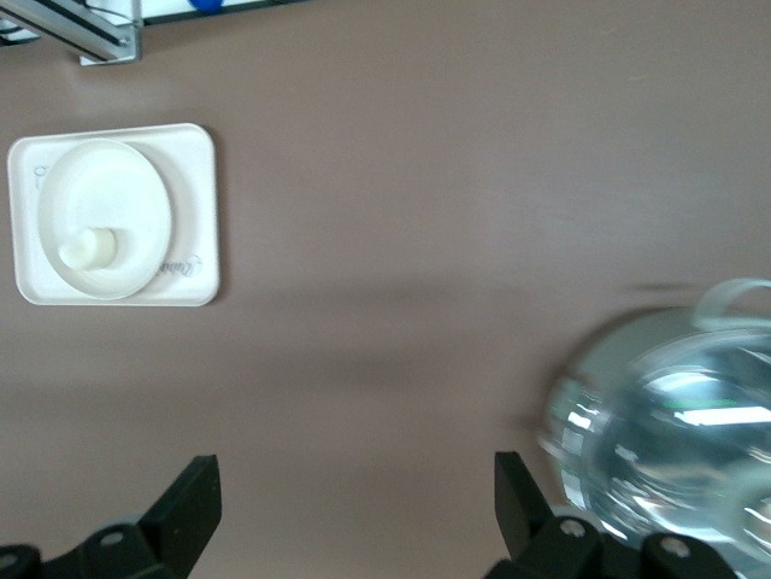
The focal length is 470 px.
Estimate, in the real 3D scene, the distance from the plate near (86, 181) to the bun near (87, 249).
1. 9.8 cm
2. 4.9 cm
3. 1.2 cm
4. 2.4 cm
1.
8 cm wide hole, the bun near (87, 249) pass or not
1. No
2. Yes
2.
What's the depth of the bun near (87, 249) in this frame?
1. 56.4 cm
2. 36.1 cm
1.
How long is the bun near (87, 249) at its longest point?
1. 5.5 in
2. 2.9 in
2.
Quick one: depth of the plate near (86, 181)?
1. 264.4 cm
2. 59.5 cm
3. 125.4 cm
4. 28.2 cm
2.
